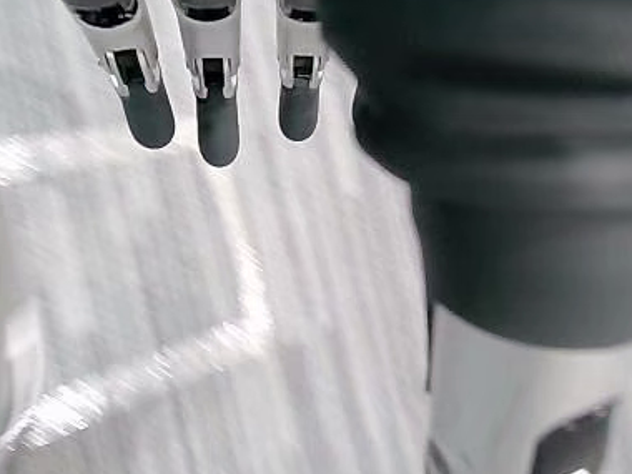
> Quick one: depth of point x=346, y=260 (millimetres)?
~655 mm
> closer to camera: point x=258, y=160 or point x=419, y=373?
Point x=258, y=160
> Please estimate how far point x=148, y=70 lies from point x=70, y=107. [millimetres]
~392 mm
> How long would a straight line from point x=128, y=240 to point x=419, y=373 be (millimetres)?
~437 mm
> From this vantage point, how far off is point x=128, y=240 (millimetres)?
~501 mm
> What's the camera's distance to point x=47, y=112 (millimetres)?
~454 mm
